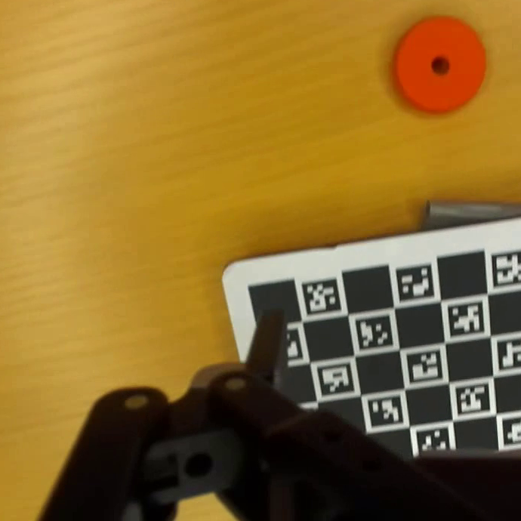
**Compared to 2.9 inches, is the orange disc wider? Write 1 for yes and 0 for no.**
0

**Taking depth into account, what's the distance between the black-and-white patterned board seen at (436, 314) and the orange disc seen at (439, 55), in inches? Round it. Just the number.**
4

